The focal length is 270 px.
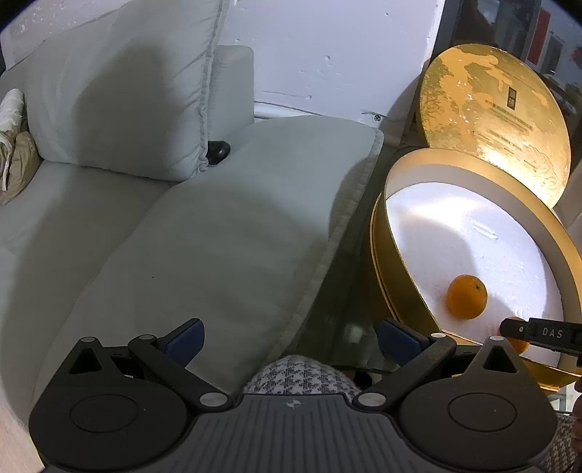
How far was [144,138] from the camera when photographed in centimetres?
38.8

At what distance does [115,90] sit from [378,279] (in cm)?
52.5

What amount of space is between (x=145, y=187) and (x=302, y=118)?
32.0 centimetres

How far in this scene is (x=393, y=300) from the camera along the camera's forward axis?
0.216 m

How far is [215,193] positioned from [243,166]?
0.062 metres

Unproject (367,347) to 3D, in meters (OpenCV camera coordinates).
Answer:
(0.075, 0.096, 0.264)

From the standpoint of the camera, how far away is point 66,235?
37.0cm

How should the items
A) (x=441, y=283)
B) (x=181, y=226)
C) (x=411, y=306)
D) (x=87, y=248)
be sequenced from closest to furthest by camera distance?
1. (x=411, y=306)
2. (x=441, y=283)
3. (x=181, y=226)
4. (x=87, y=248)

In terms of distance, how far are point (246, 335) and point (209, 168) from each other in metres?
0.295

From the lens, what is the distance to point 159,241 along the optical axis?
0.304m

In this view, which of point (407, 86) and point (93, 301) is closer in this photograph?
point (93, 301)

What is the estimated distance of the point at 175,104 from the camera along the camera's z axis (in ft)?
1.123

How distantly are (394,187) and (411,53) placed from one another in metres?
0.280

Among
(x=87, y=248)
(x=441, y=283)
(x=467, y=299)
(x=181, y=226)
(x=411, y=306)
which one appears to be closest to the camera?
(x=411, y=306)

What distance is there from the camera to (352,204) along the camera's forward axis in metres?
0.338

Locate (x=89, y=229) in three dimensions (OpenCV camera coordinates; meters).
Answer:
(-0.370, -0.048, 0.381)

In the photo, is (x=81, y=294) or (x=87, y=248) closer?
(x=81, y=294)

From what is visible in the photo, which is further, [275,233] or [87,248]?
[87,248]

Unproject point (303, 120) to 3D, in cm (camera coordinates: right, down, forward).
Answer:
(1.3, -24.3, 44.5)

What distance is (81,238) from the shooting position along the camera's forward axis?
0.368m

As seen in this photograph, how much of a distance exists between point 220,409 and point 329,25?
0.563 m

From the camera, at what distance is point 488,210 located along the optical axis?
1.181 feet

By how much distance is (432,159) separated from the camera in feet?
1.121
